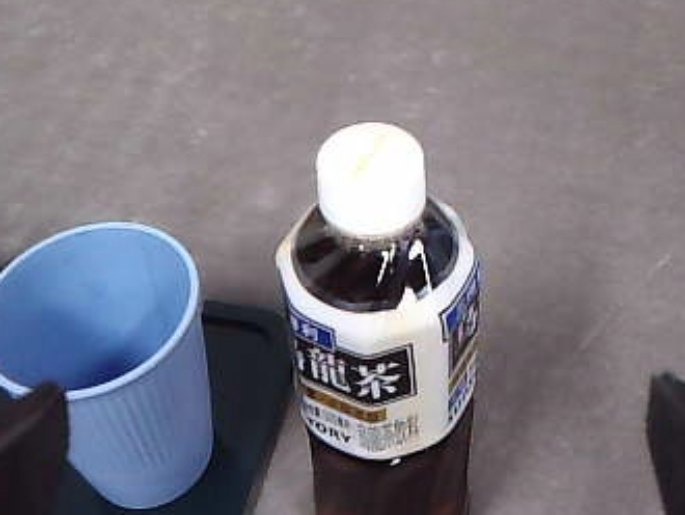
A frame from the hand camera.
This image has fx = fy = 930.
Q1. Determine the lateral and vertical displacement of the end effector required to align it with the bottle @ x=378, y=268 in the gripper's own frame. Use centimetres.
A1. 0.6 to the right, then 4.6 down

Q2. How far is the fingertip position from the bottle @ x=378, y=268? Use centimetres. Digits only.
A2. 14.1

